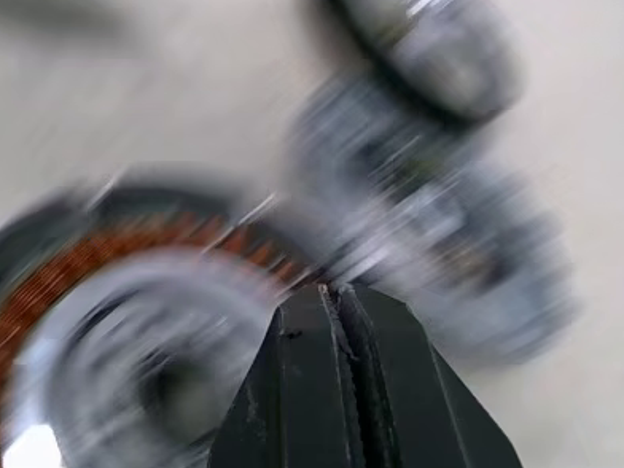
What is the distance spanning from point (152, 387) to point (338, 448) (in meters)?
0.071

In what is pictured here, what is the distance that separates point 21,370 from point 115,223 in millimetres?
35

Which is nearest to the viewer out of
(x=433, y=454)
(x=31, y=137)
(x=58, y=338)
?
(x=433, y=454)

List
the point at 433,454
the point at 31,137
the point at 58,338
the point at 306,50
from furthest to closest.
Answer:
the point at 306,50
the point at 31,137
the point at 58,338
the point at 433,454

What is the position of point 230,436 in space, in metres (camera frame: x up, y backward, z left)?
(-0.021, -0.066, 0.009)

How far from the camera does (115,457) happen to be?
11.3 centimetres

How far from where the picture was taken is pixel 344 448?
0.199 feet

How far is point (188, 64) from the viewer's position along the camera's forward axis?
187 millimetres

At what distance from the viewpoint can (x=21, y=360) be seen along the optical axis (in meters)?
0.111

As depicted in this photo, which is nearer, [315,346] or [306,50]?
[315,346]

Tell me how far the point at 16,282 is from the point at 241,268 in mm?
46

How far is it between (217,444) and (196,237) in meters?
0.074

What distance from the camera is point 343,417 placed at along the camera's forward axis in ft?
0.211

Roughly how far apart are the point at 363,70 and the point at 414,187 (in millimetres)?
46

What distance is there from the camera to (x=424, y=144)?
0.198 metres

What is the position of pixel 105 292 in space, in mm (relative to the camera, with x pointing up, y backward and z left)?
(-12, -123, 41)

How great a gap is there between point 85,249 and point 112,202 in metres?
0.012

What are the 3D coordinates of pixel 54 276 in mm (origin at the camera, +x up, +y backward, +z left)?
(-8, -120, 50)

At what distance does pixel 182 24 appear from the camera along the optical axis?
0.634ft

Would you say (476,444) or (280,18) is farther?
(280,18)

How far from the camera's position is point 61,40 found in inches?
6.70

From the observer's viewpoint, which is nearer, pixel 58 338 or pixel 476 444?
pixel 476 444

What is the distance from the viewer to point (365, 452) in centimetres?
6.4
